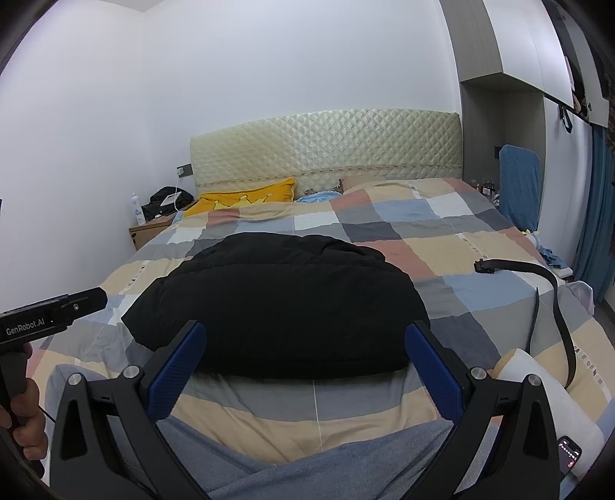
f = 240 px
the spot at pixel column 154, row 268 camera distance - 79 cm
depth of the spot at pixel column 477, row 255 - 62 cm
the spot at pixel column 301, row 355 camera range - 31 cm
the spot at pixel column 476, row 183 camera distance - 124 cm
the spot at pixel column 148, row 282 camera distance - 71 cm
